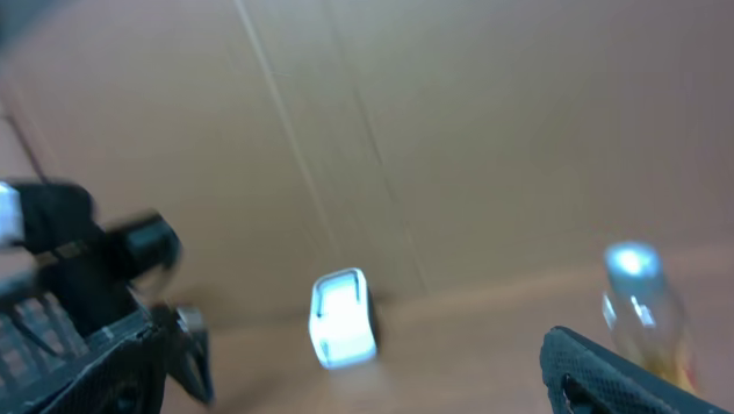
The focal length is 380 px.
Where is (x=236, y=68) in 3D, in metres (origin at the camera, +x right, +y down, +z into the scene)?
(-0.231, -0.245, 0.658)

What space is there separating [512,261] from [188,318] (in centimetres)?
48.2

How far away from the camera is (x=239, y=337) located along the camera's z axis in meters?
0.779

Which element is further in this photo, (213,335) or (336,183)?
(213,335)

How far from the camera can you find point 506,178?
0.577 m

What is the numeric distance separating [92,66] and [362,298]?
0.724m

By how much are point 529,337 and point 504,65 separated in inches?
14.50

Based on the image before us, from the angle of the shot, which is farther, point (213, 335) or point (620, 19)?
point (213, 335)

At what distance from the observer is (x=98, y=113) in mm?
784

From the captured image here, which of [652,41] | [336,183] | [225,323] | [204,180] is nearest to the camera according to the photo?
[652,41]

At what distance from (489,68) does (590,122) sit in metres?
0.160

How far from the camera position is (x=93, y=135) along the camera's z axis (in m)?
0.804

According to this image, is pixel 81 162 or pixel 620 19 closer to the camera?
pixel 620 19

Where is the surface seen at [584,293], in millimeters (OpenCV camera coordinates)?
(291, 116, 503)

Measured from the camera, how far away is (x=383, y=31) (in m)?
0.570

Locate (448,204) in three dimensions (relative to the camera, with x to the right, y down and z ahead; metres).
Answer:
(0.133, -0.005, 0.613)

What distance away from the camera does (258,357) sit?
2.173 ft

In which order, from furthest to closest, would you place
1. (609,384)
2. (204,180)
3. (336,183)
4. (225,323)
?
(225,323) > (204,180) > (336,183) > (609,384)

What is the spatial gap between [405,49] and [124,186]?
66.8 cm

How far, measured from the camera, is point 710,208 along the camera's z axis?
20.11 inches

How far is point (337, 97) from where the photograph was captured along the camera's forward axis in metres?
0.620

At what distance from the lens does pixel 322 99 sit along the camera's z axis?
62.8 cm

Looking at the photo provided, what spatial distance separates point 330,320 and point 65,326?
0.311m
